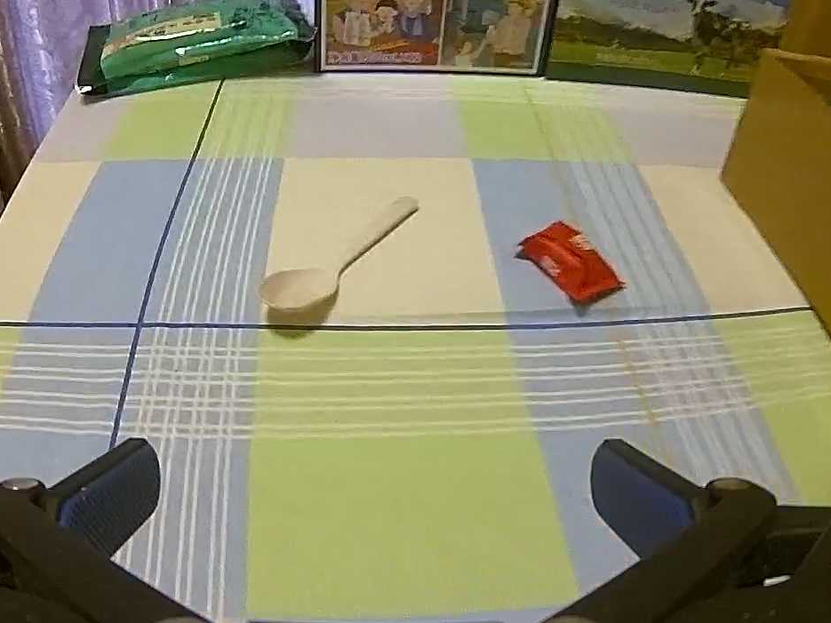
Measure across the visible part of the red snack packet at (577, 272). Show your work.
Actual size ≈ 6.1 cm
Edges: (537, 232), (603, 299)
Size in the image = √((603 − 537)² + (299 − 232)²) = 94 px
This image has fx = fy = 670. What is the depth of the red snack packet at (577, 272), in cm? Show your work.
Depth = focal length × actual size / size in the image = 670 × 6.1 / 94 = 43.5 cm
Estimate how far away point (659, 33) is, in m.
0.593
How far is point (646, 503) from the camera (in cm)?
10.6
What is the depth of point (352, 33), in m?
0.583
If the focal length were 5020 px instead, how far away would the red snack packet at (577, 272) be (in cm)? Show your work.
Depth = focal length × actual size / size in the image = 5020 × 6.1 / 94 = 325.8 cm
